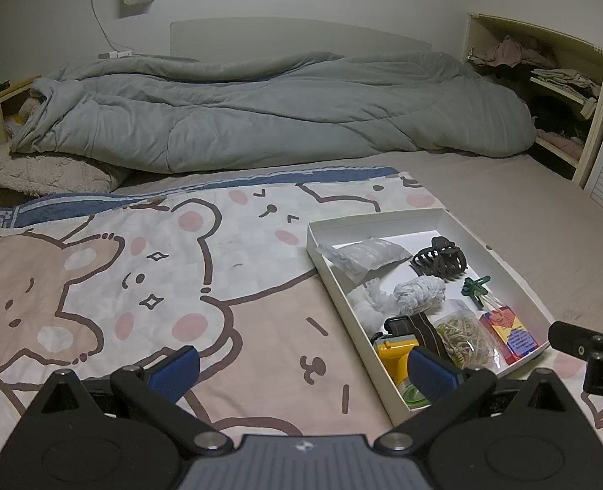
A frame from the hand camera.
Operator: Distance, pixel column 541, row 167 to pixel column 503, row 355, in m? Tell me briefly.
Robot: Roughly 1.092m.
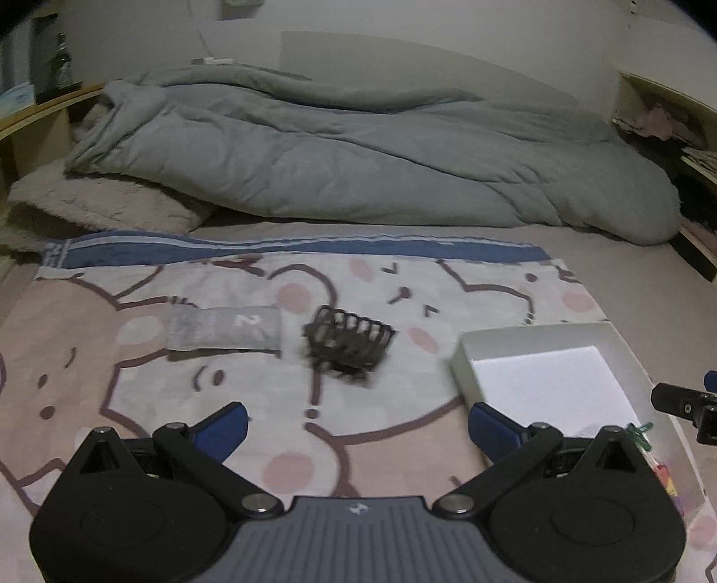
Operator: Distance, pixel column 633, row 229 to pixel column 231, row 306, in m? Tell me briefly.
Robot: Roughly 1.081m.
